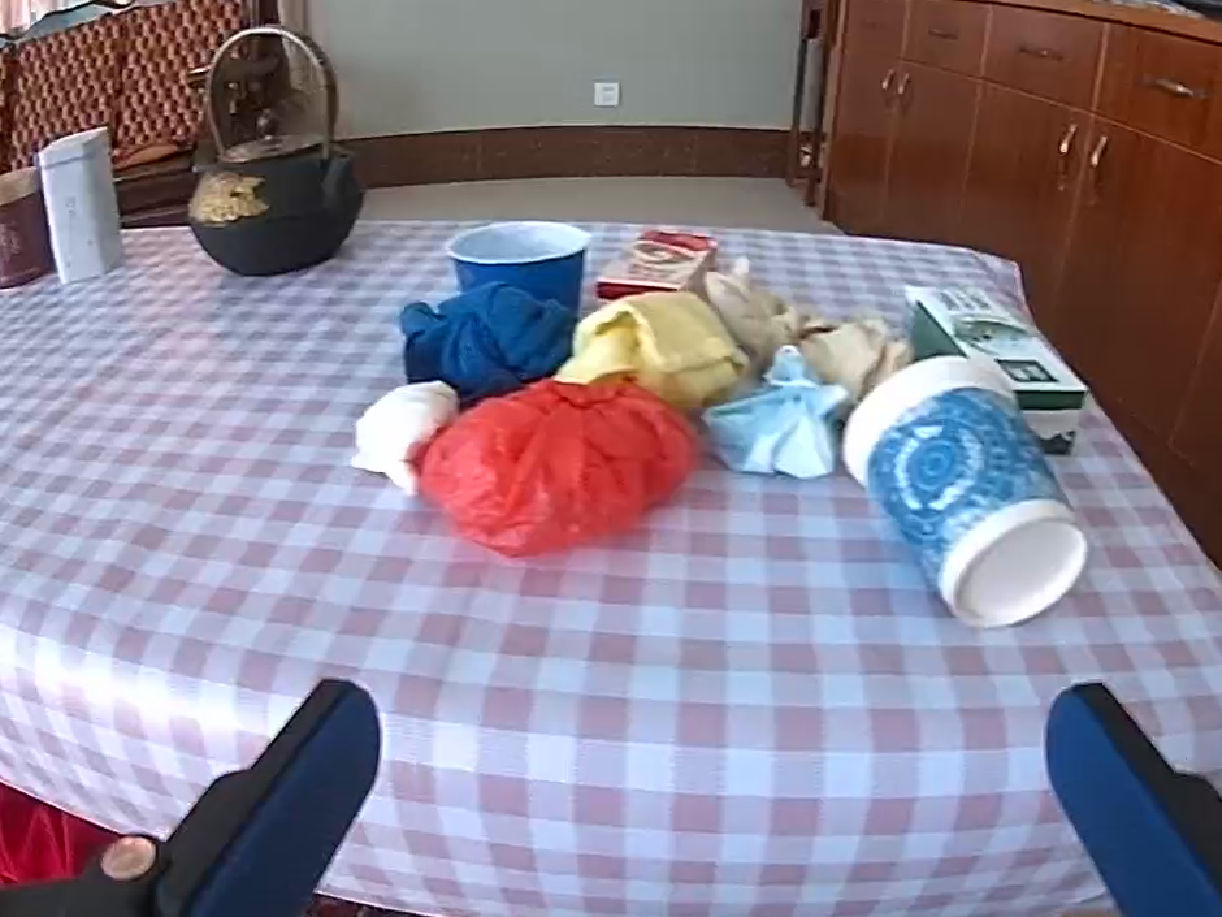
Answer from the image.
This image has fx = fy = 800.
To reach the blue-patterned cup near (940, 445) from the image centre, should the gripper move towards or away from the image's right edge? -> towards
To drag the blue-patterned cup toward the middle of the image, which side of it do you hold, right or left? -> left
